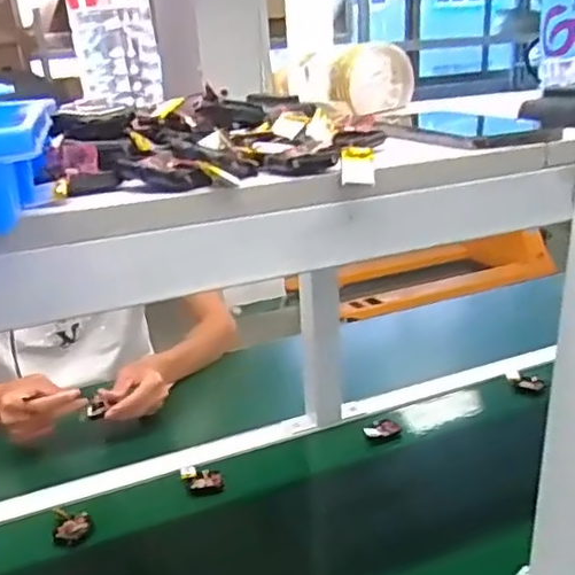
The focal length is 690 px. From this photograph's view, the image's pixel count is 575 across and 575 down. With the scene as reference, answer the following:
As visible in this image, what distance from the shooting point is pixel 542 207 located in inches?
20.38

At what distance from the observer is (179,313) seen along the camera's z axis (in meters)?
1.38

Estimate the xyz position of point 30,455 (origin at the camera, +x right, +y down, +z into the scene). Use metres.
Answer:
(-0.372, 0.244, 0.969)

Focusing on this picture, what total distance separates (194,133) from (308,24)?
1.352 feet

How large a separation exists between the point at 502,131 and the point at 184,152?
213 mm

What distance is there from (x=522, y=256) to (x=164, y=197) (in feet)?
2.01

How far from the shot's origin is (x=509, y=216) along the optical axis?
53.9 centimetres

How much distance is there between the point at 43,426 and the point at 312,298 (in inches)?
15.25

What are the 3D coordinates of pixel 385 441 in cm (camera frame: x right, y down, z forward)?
(13.0, 20.7, 90.3)

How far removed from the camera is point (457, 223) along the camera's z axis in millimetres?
562

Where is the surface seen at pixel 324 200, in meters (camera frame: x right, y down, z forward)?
(0.021, -0.048, 0.410)

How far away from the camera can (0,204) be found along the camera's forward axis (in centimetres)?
30.1

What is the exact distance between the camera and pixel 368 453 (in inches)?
35.50

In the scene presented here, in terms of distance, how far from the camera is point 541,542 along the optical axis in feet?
1.90

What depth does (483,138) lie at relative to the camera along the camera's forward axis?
1.544 feet

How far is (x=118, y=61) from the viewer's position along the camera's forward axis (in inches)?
24.21
